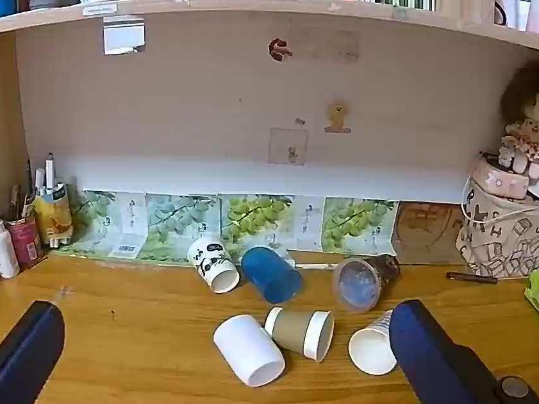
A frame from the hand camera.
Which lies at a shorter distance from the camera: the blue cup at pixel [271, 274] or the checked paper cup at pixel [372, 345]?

checked paper cup

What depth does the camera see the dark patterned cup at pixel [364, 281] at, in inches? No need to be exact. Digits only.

23

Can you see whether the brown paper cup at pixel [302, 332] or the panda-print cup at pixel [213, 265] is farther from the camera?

panda-print cup

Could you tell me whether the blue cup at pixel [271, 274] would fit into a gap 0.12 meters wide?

yes

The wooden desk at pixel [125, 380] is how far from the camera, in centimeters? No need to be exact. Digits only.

47

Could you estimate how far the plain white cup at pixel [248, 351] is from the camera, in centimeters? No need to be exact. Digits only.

46

